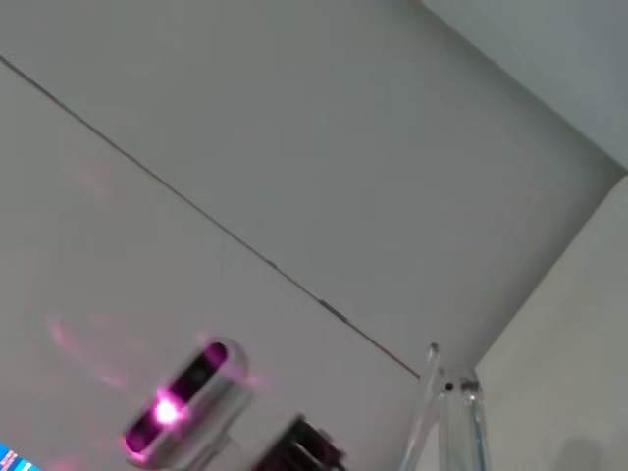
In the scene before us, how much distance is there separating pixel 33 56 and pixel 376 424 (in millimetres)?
613

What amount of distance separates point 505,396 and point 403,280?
18.2 centimetres

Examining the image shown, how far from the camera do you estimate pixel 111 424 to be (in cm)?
74.0

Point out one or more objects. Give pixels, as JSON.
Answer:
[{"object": "glasses", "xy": [446, 417]}]

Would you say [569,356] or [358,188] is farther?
[358,188]

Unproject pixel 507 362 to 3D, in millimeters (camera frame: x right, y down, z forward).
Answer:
(218, 146, 696)

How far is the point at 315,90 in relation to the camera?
72.9cm

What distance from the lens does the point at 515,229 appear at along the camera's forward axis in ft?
2.47

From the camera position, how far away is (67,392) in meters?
0.74

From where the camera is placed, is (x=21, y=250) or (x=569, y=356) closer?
(x=569, y=356)

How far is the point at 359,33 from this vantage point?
726 millimetres

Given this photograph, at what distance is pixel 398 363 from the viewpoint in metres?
0.76

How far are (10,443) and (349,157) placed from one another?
1.791 feet

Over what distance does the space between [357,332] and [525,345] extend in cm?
19.9

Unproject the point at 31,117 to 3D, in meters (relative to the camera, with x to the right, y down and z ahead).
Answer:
(-0.345, -0.144, 0.718)

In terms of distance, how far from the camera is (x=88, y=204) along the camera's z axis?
72.6 centimetres

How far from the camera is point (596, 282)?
2.110 ft
